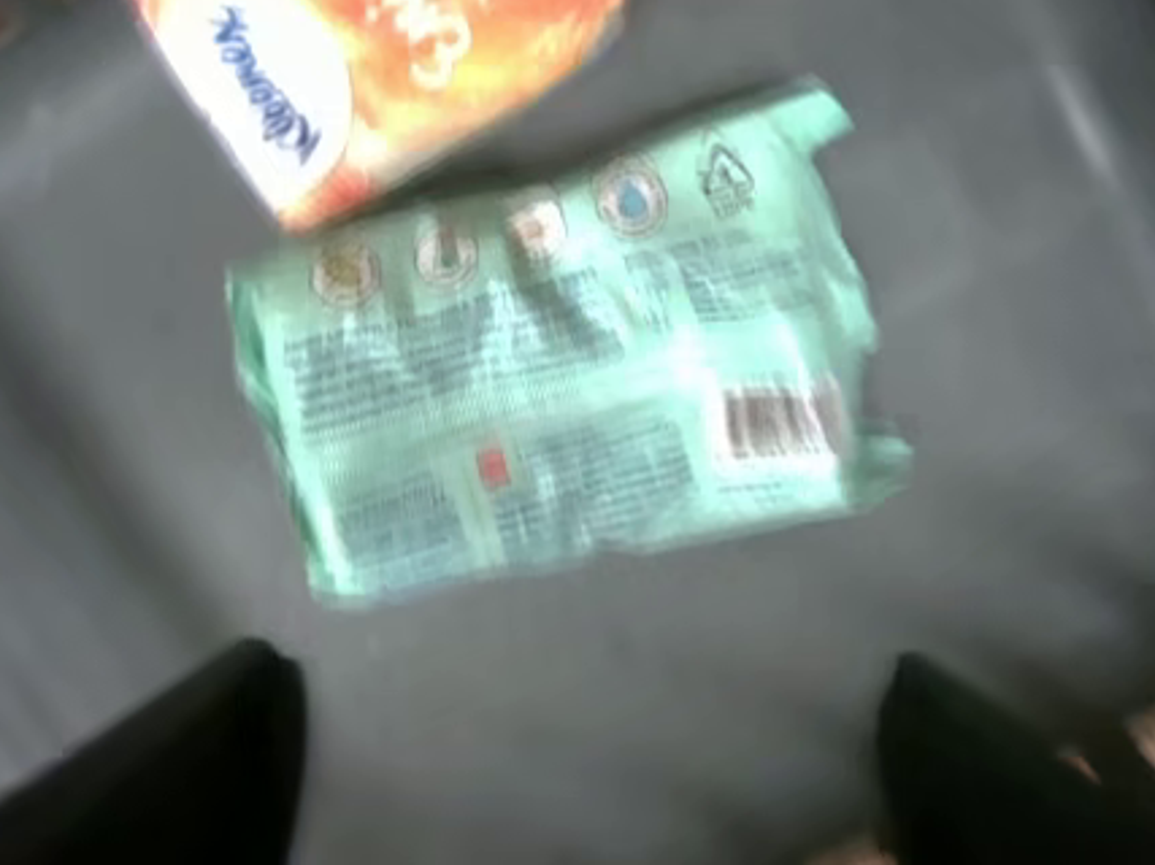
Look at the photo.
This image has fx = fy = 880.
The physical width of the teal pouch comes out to 3 in.
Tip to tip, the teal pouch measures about 5 in.
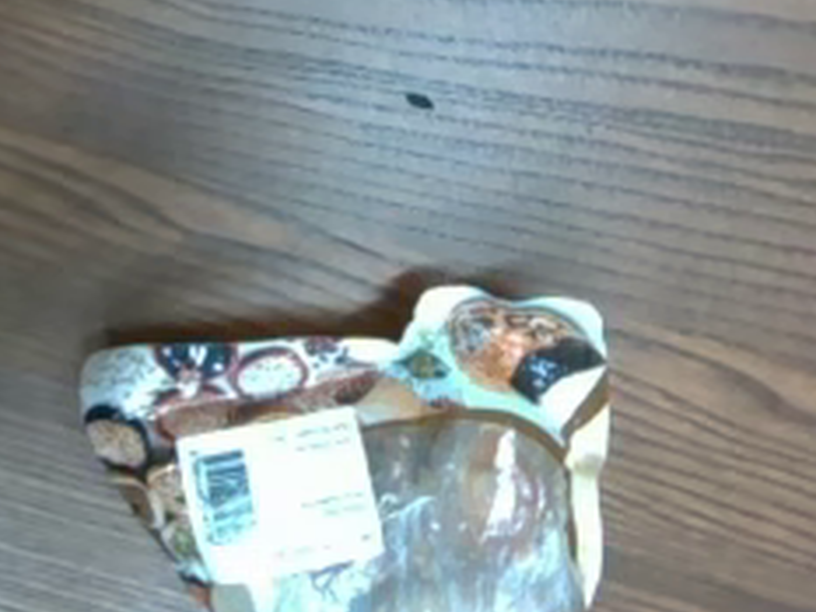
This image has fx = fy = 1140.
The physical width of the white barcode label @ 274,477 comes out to 2 in.
